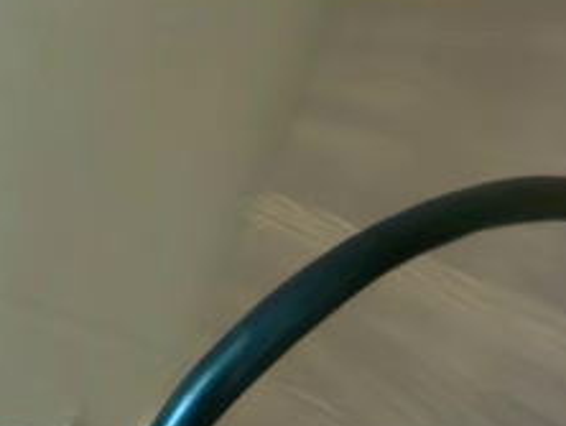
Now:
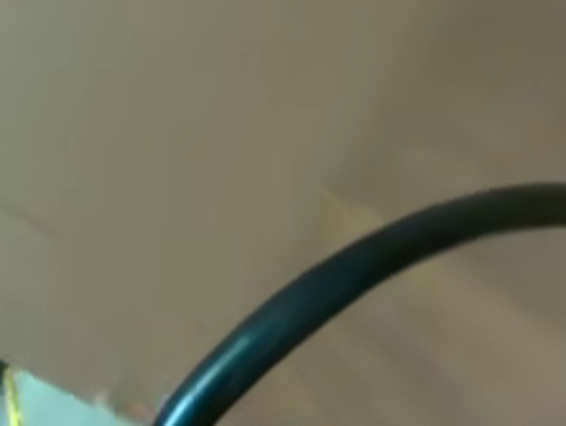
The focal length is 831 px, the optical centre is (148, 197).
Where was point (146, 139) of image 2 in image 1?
[54, 169]
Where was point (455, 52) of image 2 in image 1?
[339, 28]
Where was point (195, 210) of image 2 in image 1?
[117, 230]
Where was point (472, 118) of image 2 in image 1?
[367, 88]
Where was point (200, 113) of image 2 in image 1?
[103, 133]
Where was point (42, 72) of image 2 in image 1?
out of view
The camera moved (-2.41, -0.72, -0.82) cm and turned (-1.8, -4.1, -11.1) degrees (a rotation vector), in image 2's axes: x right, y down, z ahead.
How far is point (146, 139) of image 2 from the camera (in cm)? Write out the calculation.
Same point in image 1: (54, 169)
Lens distortion: small
Corrected for the turn = (54, 169) rotated by (1.8, 4.1, 11.1) degrees = (123, 131)
Disparity in x = 123 - 146 = -23 px
Pixels from centre = 123 - 148 = -25 px
Depth = (focal length * move right - pixels from centre * move ahead) / disparity = (831 * (-2.41) - (-25) * (-0.82)) / (-23) = (-2002.71 - 20.5) / (-23) = -2023.21 / (-23) = 88.0 cm
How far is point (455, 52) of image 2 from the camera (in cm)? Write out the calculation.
Same point in image 1: (339, 28)
Lens distortion: small
Corrected for the turn = (339, 28) rotated by (1.8, 4.1, 11.1) degrees = (436, 44)
Disparity in x = 436 - 455 = -19 px
Pixels from centre = 436 - 148 = 288 px
Depth = (focal length * move right - pixels from centre * move ahead) / disparity = (831 * (-2.41) - 288 * (-0.82)) / (-19) = (-2002.71 - (-236.16)) / (-19) = -1766.55 / (-19) = 93.0 cm
